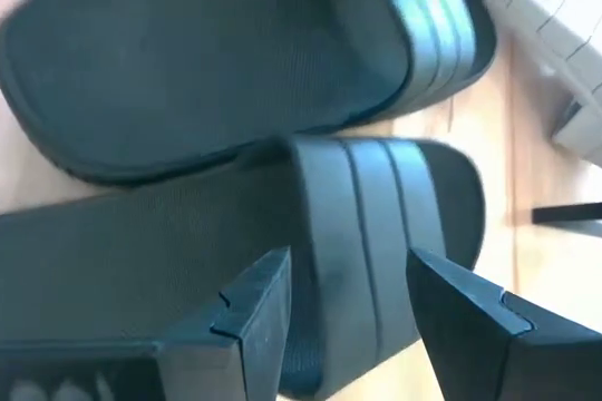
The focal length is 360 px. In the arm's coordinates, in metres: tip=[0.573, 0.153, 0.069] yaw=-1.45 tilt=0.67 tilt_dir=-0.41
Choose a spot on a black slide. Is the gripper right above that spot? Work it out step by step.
Black slide: pixel (338, 223)
Where the gripper would land: (348, 261)
Gap right in the picture ≈ -0.004 m
Gap up in the picture ≈ 0.013 m
Picture right, in the arm's axes = (cos(yaw), sin(yaw)) = (cos(-1.45), sin(-1.45)) = (0.121, -0.993)
Picture up, in the arm's axes = (-sin(yaw), cos(yaw)) = (0.993, 0.121)
Move = gap right × picture right + gap up × picture up = -0.004 × (0.121, -0.993) + 0.013 × (0.993, 0.121) = (0.012, 0.006) m
Target = tip + move = (0.573, 0.153) + (0.012, 0.006) = (0.585, 0.159) m
Length of the move = √(0.012² + 0.006²) = 0.013 m
Lined up (within 0.02 m)? 0.013 < 0.02, so yes
